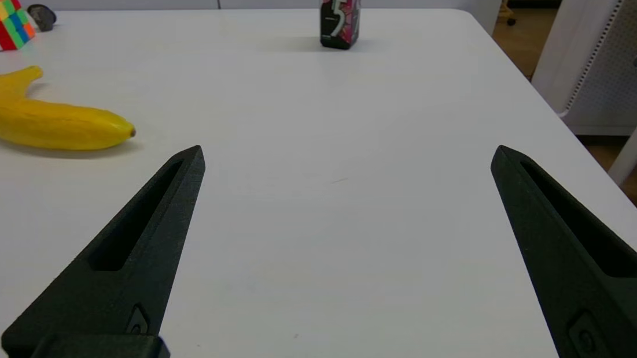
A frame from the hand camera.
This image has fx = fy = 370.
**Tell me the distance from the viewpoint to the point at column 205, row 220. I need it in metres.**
0.287 m

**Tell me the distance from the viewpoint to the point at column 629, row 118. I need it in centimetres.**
132.1 cm

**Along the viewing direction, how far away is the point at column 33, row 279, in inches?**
9.9 in

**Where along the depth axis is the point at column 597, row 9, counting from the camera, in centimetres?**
107.8 cm

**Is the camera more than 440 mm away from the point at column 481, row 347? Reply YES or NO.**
NO

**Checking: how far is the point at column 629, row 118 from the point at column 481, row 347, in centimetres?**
151.3 cm

